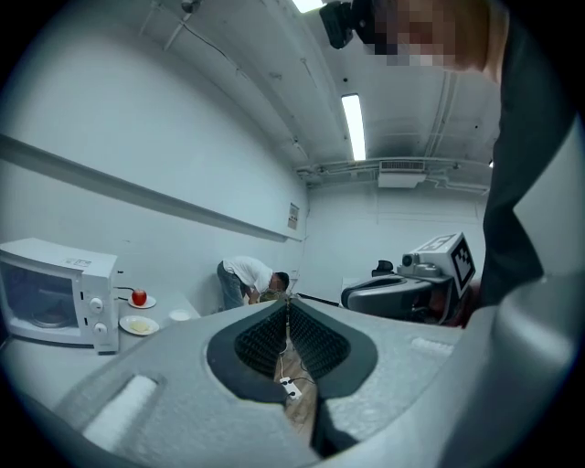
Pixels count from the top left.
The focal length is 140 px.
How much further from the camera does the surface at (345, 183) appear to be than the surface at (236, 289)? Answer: approximately 2.05 m
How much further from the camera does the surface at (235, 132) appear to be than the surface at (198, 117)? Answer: approximately 0.47 m
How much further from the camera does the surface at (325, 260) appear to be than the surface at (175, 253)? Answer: approximately 2.03 m
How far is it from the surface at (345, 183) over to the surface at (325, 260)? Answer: approximately 2.08 m
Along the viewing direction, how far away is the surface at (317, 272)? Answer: approximately 3.29 m
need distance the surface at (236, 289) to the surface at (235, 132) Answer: approximately 1.99 m
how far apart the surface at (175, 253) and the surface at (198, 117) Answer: approximately 1.54 m
